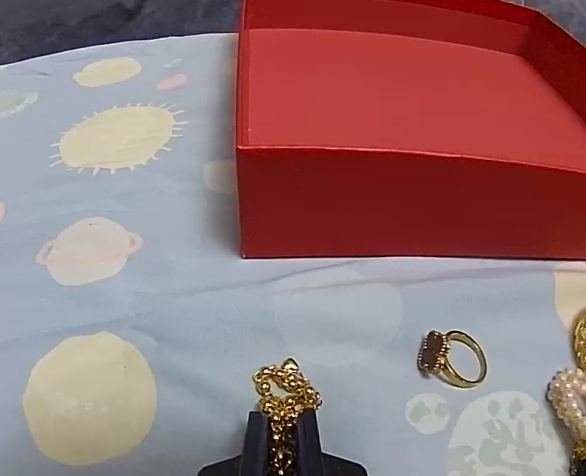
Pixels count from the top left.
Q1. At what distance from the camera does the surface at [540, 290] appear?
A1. about 16.4cm

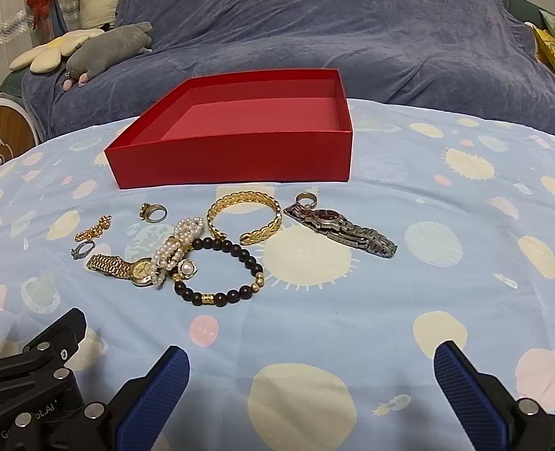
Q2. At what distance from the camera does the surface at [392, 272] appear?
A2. about 18.5cm

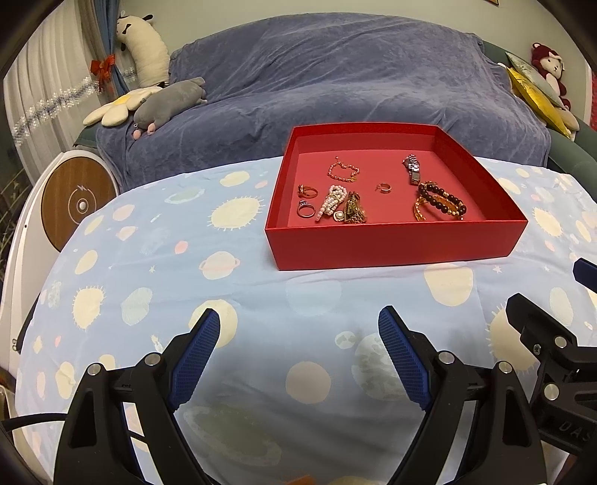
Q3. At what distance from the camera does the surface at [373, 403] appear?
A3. about 11.8cm

